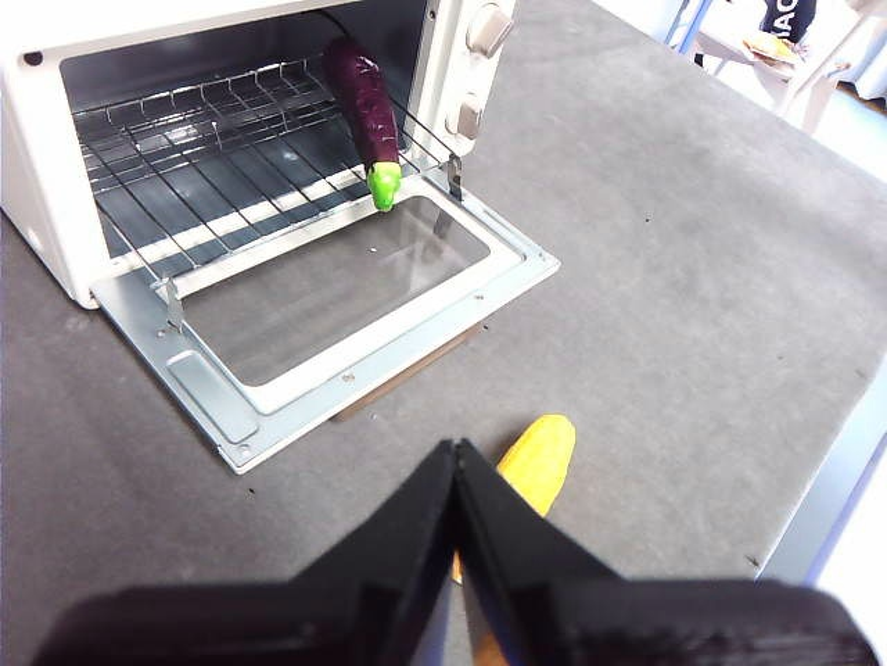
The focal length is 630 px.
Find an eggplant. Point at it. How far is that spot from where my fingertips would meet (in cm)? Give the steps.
Where the fingertips would meet: at (459, 485), depth ≈ 12.3 cm
Eggplant: at (363, 117), depth ≈ 46.2 cm
Forward = object depth - fingertip depth = 46.2 - 12.3 = 33.9 cm
Right of the fingertips ≈ -6.7 cm
Down from the fingertips ≈ -18.8 cm
Total distance = √(forward² + right² + down²) = √(33.9² + (-6.7)² + (-18.8)²) = 39.3 cm
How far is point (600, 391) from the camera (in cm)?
48.7
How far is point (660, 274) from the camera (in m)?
0.592
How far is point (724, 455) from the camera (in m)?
0.474
